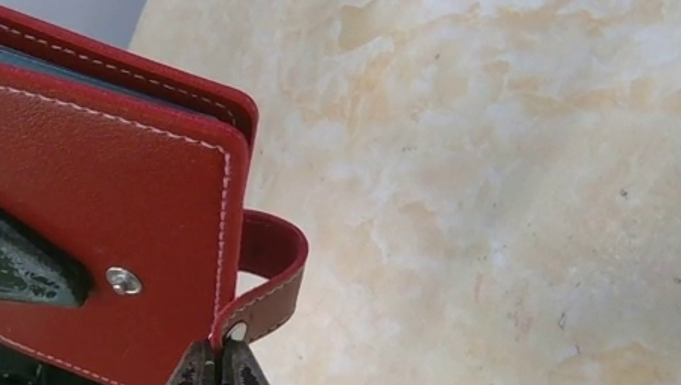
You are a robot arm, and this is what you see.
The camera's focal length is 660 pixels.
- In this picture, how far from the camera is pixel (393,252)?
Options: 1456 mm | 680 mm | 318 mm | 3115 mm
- 318 mm
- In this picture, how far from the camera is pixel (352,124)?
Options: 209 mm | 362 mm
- 362 mm
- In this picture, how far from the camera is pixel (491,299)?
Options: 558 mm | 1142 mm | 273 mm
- 273 mm
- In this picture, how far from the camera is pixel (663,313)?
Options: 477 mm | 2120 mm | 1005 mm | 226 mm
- 226 mm
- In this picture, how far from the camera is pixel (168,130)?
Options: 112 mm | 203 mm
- 112 mm
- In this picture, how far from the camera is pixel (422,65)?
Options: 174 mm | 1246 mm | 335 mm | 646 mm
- 335 mm
